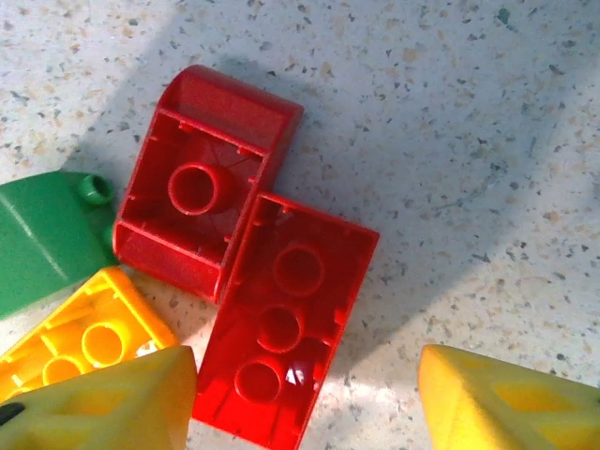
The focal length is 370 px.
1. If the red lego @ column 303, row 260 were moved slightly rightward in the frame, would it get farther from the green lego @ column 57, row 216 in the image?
yes
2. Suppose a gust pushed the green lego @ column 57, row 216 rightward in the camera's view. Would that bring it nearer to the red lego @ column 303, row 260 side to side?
yes
